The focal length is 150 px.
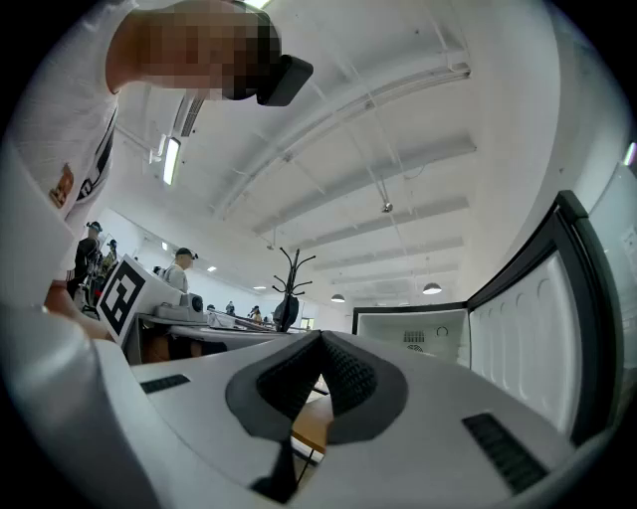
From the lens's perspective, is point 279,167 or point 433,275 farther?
point 433,275

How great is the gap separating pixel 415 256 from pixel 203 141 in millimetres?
6349

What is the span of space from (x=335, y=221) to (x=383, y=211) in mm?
1720

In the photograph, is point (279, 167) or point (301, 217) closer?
point (279, 167)

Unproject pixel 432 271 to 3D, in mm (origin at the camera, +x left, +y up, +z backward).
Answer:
(-4215, -687, -4862)

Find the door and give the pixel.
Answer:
[528, 343]

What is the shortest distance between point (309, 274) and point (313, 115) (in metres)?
5.50

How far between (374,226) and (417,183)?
1.55 m

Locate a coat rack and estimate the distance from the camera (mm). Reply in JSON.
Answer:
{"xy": [289, 288], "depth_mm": 1378}

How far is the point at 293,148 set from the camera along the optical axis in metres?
2.30

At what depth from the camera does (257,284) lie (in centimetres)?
646.8

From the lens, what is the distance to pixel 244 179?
287.2 centimetres

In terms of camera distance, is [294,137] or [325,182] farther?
[325,182]

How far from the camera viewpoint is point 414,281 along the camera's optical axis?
5.32 metres

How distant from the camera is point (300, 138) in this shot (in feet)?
6.92

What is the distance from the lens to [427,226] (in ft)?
11.46

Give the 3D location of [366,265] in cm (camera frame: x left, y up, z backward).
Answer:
(-167.5, -44.4, -525.8)

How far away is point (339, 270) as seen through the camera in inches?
230.63

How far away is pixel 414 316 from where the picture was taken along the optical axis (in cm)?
49.3
